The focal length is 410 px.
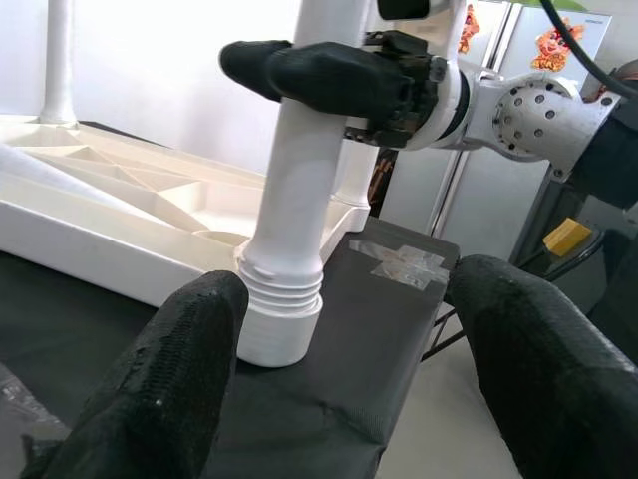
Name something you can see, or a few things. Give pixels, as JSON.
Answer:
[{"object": "fridge", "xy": [482, 202]}]

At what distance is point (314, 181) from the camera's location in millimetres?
238

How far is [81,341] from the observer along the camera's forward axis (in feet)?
0.800

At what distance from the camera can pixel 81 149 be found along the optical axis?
1.567 ft

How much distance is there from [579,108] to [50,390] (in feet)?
1.159

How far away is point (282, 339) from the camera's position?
0.863 feet

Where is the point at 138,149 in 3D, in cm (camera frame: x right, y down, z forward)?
(-23.4, -11.3, 51.0)

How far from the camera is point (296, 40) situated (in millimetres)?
220

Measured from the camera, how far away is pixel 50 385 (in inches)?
8.32

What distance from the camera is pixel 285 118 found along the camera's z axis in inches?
8.90

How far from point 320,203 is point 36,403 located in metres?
0.181

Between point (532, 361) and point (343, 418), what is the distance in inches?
7.88

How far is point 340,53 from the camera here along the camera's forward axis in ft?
0.640

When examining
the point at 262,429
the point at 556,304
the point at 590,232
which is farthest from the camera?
the point at 590,232

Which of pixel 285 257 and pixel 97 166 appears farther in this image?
pixel 97 166

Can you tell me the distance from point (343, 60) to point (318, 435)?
0.199 meters

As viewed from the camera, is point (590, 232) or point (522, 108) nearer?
point (522, 108)

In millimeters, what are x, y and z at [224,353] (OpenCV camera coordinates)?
(-20, 23, 82)
